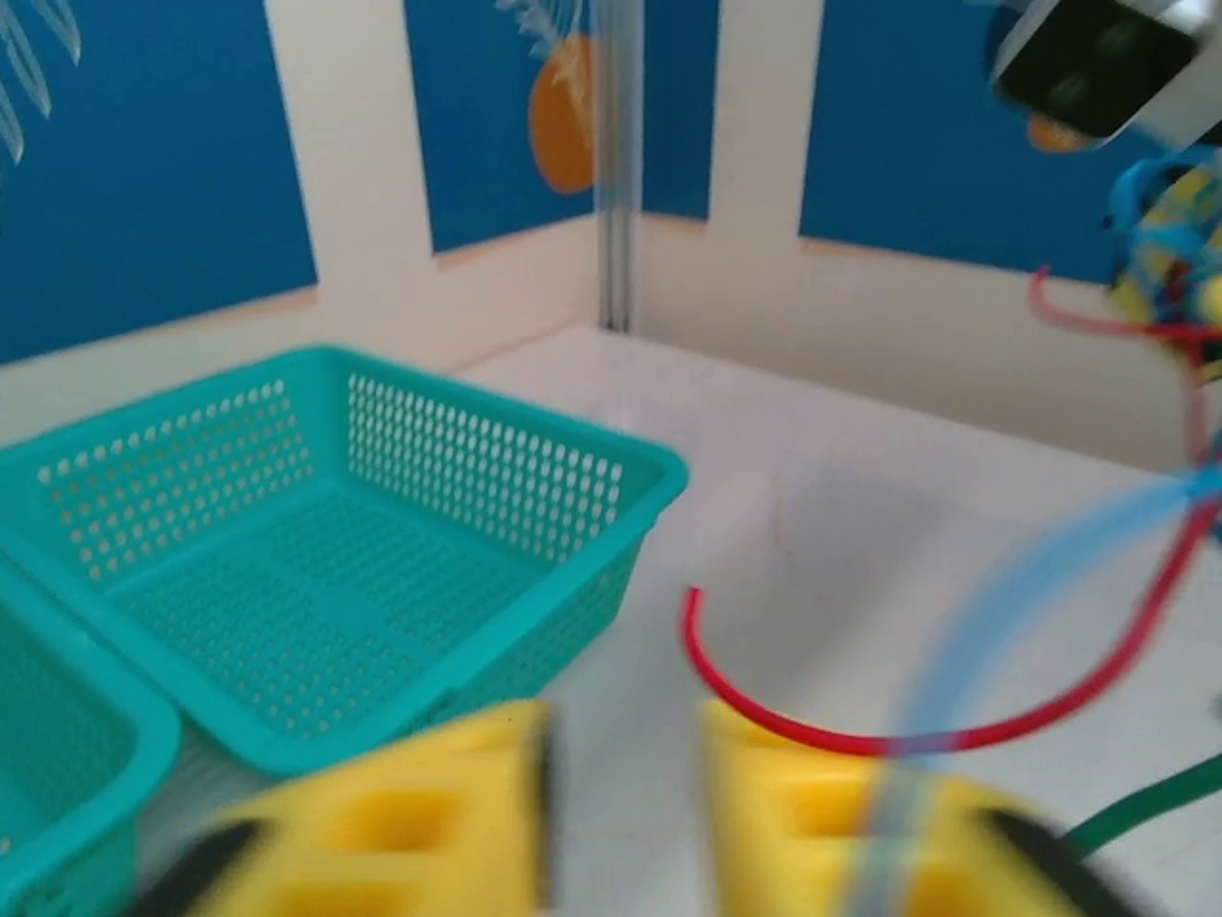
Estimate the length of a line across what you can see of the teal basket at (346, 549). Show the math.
True size ~ 27.3 cm
Edge pixels: (95, 631), (642, 442)
Apparent size = sqrt((642 - 95)**2 + (631 - 442)**2) = 579 px
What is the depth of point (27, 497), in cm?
43.3
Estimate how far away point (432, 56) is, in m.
0.67
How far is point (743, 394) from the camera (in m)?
0.74
